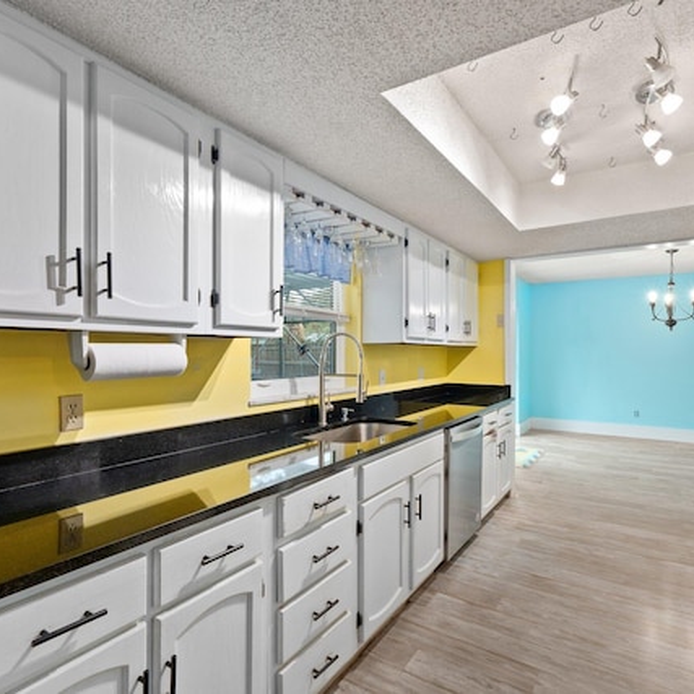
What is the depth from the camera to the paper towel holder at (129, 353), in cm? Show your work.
Opposite edges: (70, 356), (187, 356)
Real size parallel to the image plane ≈ 36.4 cm
Apparent size = 187 − 70 = 117 px
Focal length ≈ 440 px
Depth = focal length × real size ÷ apparent size = 440 × 36.4 ÷ 117 = 136.9 cm
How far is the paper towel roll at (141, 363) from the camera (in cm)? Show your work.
Opposite edges: (86, 362), (188, 357)
Real size parallel to the image plane ≈ 33.8 cm
Apparent size = √((188 − 86)² + (362 − 357)²) = 102 px
Depth = focal length × real size ÷ apparent size = 440 × 33.8 ÷ 102 = 145.8 cm
